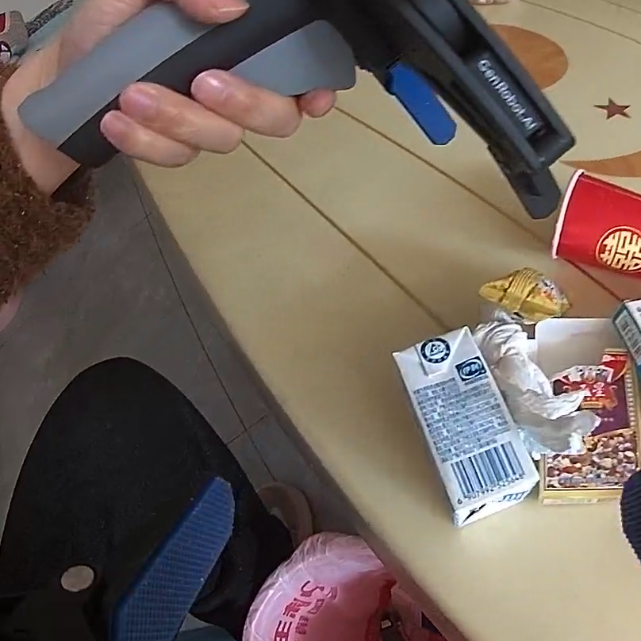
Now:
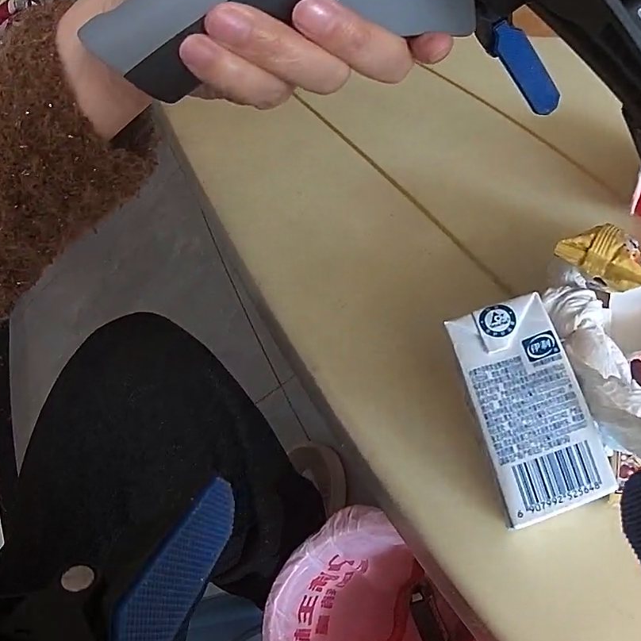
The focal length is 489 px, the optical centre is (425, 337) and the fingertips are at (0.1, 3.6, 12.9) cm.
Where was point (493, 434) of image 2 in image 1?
[434, 439]
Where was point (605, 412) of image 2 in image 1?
[525, 418]
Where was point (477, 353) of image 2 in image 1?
[420, 376]
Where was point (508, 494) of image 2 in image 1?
[449, 488]
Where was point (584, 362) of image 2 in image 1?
[508, 380]
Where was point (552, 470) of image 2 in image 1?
[483, 465]
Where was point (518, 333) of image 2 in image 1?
[452, 360]
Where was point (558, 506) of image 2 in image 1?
[490, 494]
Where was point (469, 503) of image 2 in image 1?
[422, 508]
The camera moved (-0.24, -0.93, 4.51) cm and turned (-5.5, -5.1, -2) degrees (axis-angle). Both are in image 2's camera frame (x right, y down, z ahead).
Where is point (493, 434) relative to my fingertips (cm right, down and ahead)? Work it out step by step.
Same point in image 1: (434, 439)
Lens distortion: small
With the camera's turn undone = (434, 439) rotated by (5.5, 5.1, 2) degrees = (475, 392)
Shift in y = 392 - 434 = -42 px
Pixels from centre = 392 - 337 = 55 px
Depth = (focal length * move down - pixels from centre * move ahead) / shift = (489 * (-0.93) - 55 * 4.51) / (-42) = (-454.77 - 248.05) / (-42) = -702.82 / (-42) = 16.7 cm
Right of the camera = (x - centre x) * depth / focal length = (493 - 425) * 16.7 / 489 = 2.3 cm
Down from the camera = (y - centre y) * depth / focal length = (434 - 337) * 16.7 / 489 = 3.3 cm
Offset = (right, down, depth) - fingertips = (2.3, 3.3, 16.7) - (0.1, 3.6, 12.9) = (2.2, -0.3, 3.8) cm
If I closed now, would that point be between the fingertips? no
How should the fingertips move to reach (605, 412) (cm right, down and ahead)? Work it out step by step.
Same point in image 1: (525, 418)
Lens distortion: too large to triangulate
Estimated depth ≈ 16.1 cm
Right of the camera ≈ 6.3 cm
Down from the camera ≈ 2.6 cm
Offset = (right, down, depth) - fingertips = (6.3, 2.6, 16.1) - (0.1, 3.6, 12.9) = (6.2, -1.0, 3.2) cm
If I closed now, would that point be between the fingertips? no
